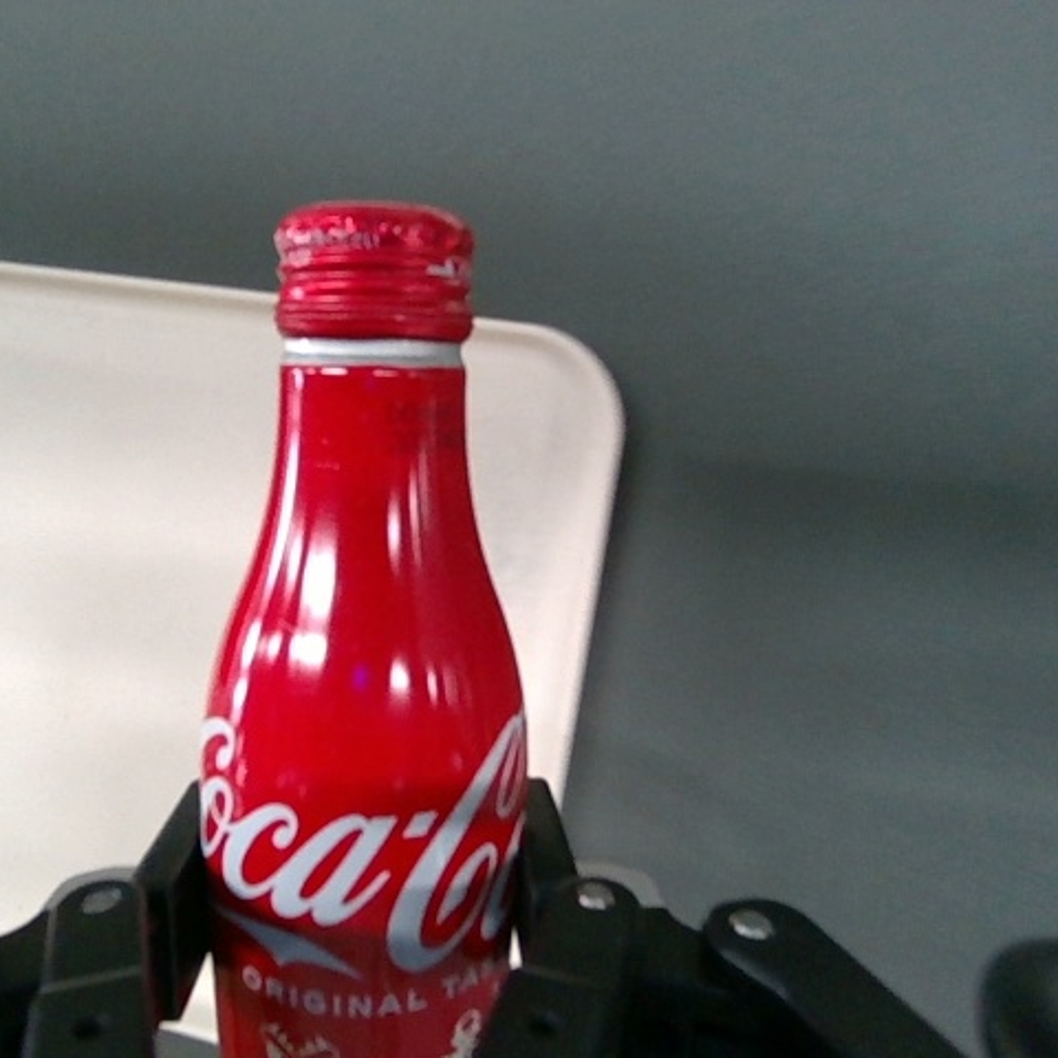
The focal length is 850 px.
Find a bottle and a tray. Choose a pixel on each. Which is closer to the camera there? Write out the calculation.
Bottle: pixel (364, 759), depth: about 11.5 cm
Tray: pixel (20, 472), depth: about 32.1 cm
Depths: 11.5 < 32.1
Closer: bottle
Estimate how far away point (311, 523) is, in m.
0.120
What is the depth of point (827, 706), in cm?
27.4
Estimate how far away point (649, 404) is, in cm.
28.4
